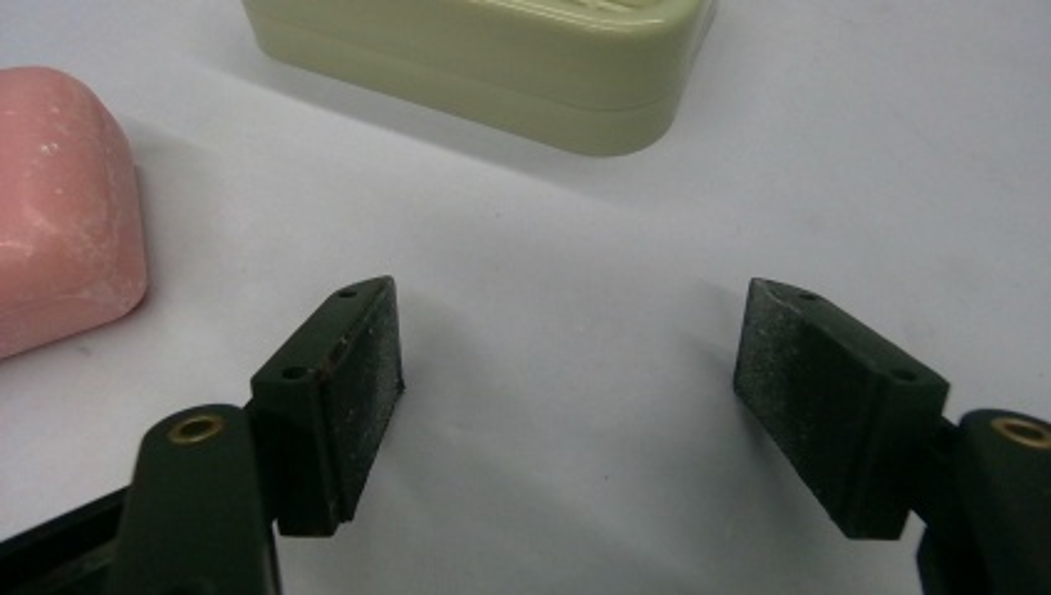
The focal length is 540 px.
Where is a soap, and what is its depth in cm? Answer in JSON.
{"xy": [58, 207], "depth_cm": 9.4}
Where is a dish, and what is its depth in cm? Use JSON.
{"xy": [496, 63], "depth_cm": 12.0}
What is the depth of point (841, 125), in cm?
13.9
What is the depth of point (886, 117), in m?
0.140
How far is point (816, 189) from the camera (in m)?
0.129
